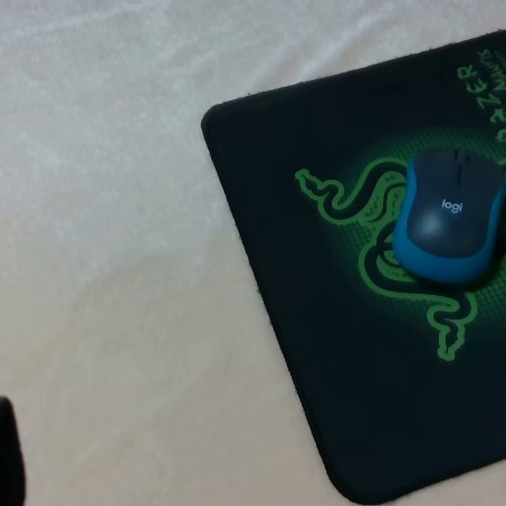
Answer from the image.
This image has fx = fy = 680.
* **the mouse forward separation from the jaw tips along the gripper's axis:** 26.2 centimeters
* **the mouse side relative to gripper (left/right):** Right
